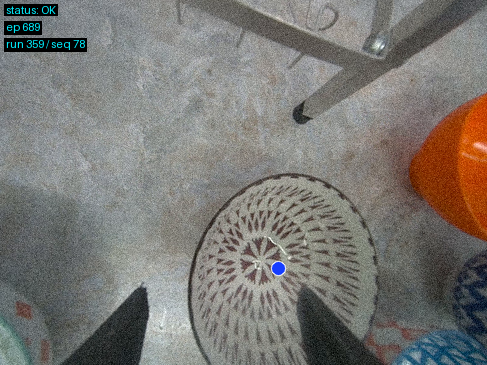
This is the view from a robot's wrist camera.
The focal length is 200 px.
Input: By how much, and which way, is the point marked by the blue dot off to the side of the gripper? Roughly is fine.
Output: Right 42 mm
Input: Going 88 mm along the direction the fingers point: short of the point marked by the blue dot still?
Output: No
